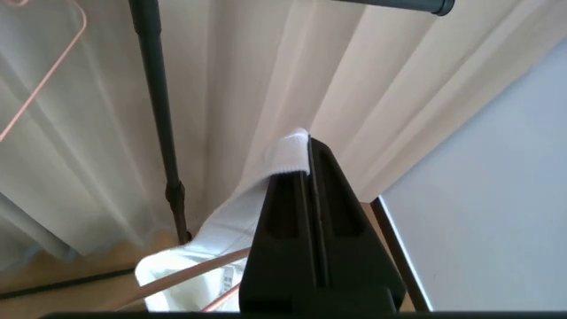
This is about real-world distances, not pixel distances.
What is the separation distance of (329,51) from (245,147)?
0.34 meters

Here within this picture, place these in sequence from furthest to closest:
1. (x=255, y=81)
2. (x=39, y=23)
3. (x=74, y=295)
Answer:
(x=74, y=295)
(x=255, y=81)
(x=39, y=23)

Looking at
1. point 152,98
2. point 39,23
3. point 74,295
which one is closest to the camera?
point 152,98

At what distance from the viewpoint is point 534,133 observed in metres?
0.85

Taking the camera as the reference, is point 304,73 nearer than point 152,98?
No

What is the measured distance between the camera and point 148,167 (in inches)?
32.30

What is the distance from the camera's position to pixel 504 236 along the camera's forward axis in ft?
3.13

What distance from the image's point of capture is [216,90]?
659mm

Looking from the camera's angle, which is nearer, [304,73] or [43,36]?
[43,36]

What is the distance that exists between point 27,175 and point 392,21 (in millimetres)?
878

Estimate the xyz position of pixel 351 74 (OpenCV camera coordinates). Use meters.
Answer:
(0.155, -0.190, 0.653)

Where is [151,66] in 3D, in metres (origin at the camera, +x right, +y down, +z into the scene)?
(-0.128, -0.090, 0.276)

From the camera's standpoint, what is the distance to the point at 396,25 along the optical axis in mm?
565

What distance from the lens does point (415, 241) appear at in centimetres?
132.6

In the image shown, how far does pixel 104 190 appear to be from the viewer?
776 millimetres

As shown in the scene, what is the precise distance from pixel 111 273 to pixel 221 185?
0.60 meters

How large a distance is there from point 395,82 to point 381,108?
102mm

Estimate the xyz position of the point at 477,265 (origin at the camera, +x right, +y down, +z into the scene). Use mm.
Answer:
(717, 393, 1052)

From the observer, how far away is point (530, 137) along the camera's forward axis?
2.826ft

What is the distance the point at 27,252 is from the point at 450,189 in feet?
5.40

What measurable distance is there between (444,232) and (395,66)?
2.722 feet

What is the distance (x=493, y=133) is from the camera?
957 millimetres

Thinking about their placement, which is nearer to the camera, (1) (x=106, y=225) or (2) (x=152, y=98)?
(2) (x=152, y=98)
